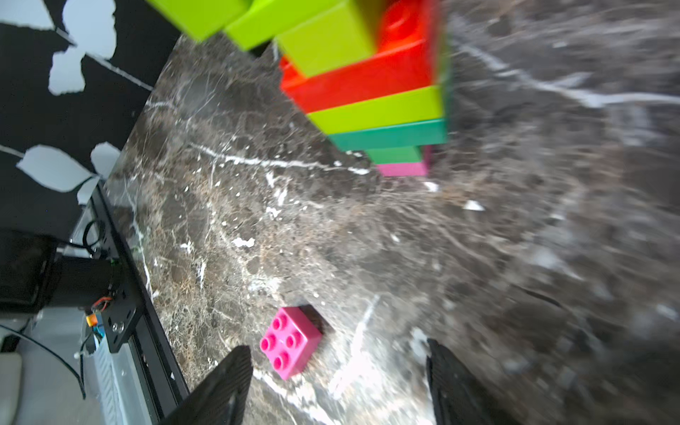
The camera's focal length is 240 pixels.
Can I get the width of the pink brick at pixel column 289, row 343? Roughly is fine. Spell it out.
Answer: four centimetres
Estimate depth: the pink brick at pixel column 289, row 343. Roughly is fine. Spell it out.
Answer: seventeen centimetres
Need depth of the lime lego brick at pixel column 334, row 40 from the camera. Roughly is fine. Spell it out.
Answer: eight centimetres
